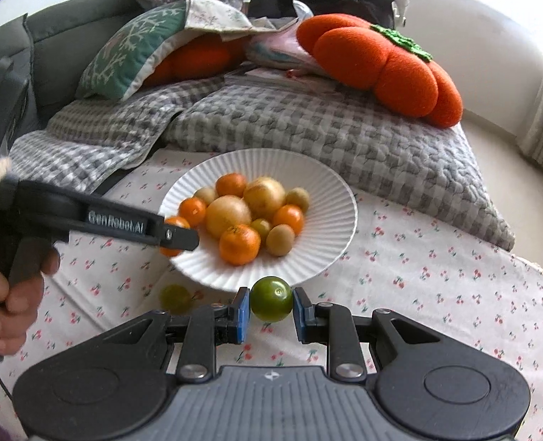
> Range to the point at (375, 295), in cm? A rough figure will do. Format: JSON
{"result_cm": 24}
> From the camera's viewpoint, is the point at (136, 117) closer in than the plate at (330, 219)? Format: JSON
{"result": false}
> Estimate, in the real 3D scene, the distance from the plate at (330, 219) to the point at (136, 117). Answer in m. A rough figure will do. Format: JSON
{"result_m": 0.38}
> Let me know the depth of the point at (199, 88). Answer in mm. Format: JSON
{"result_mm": 510}
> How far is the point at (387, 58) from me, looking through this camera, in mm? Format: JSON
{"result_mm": 342}
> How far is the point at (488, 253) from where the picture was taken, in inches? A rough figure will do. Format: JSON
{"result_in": 11}
